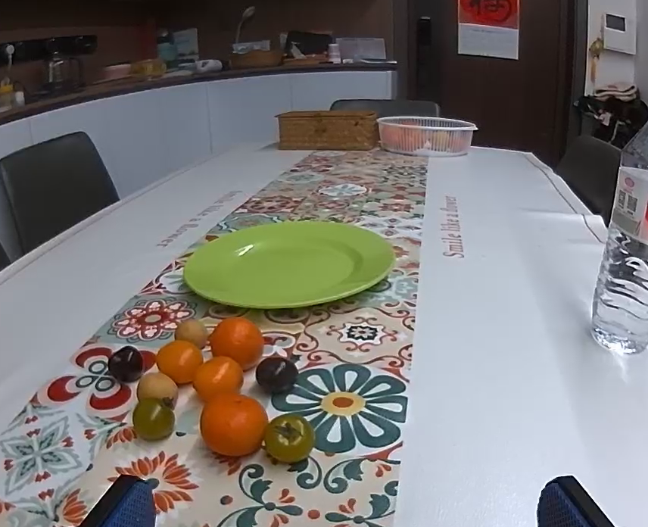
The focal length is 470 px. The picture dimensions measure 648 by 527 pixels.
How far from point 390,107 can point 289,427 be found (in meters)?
1.36

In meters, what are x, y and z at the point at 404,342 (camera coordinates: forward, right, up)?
(0.366, 0.065, -0.063)

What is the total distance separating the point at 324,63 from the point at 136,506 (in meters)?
2.23

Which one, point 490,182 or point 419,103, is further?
point 419,103

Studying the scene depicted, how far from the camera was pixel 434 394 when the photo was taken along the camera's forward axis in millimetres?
304

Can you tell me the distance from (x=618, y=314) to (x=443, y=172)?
2.167 ft

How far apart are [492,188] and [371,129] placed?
447 millimetres

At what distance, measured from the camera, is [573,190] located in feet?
2.77

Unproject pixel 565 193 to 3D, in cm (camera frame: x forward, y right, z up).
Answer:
(81.8, 46.5, 15.1)

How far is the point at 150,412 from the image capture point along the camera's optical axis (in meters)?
0.27

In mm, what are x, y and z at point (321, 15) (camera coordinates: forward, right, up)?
(2166, -28, 1286)

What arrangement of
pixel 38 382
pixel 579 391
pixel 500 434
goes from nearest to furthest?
pixel 500 434 → pixel 579 391 → pixel 38 382

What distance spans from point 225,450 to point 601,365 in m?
0.29

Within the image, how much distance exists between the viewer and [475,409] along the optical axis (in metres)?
0.29

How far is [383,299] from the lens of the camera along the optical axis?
43.3cm

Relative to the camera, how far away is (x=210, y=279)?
0.47 meters

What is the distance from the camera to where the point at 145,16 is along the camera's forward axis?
2.18 m

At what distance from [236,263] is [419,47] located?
223.5cm

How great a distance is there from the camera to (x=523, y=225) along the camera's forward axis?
2.082 feet

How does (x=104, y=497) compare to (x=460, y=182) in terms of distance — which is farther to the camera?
(x=460, y=182)

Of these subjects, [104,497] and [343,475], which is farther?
[343,475]

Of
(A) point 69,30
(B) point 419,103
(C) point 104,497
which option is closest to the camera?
(C) point 104,497

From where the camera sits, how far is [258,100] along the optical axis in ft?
7.05
